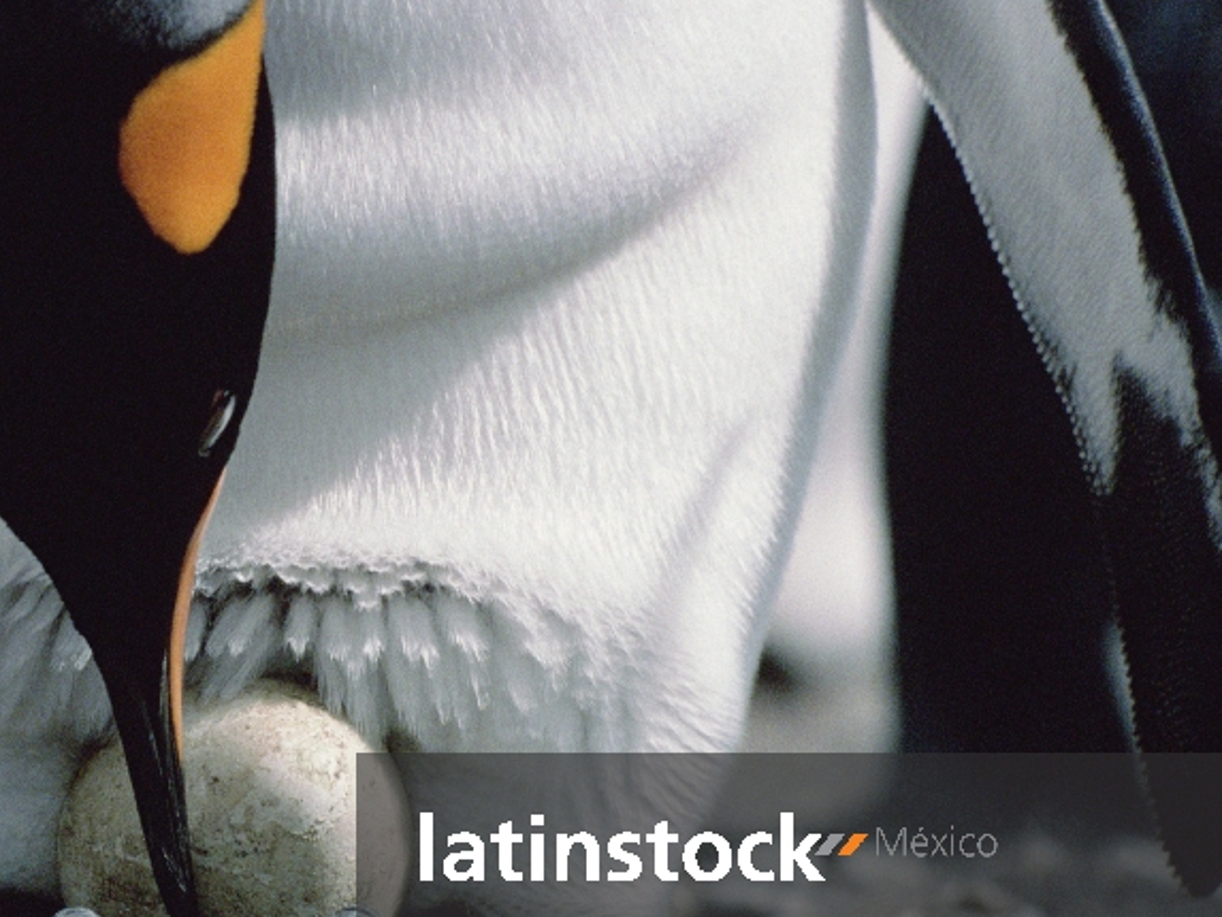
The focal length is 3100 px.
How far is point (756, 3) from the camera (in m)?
0.71
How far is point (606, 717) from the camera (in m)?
0.71
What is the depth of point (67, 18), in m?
0.58
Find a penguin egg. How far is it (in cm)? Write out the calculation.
Position in the image: (239, 828)
Endpoints: (60, 871), (397, 790)
Size in pixels = √((397 − 60)² + (871 − 790)²) = 347 px
Actual size ≈ 7.7 cm
Depth = focal length × actual size ÷ size in pixels = 3100 × 7.7 ÷ 347 = 68.8 cm
